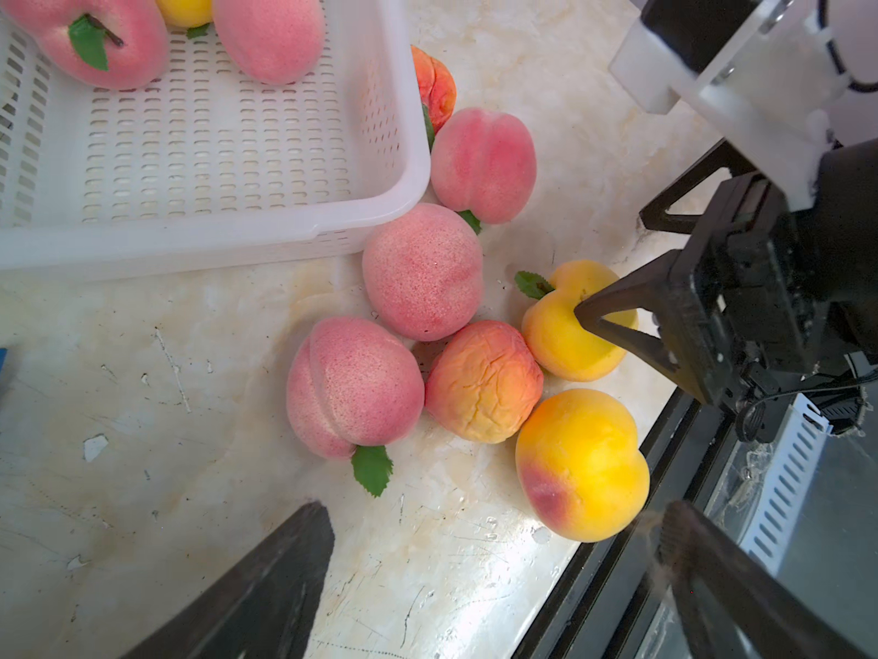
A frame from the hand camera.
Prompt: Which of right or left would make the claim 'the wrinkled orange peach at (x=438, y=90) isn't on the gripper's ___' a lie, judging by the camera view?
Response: left

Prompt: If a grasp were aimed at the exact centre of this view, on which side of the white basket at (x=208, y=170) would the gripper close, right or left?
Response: right

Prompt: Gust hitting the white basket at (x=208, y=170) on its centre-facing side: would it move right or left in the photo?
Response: left

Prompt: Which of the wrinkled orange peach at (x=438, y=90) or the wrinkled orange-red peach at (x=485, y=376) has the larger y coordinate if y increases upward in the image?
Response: the wrinkled orange peach

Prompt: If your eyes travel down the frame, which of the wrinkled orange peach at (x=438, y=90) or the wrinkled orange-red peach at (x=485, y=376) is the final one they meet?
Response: the wrinkled orange-red peach

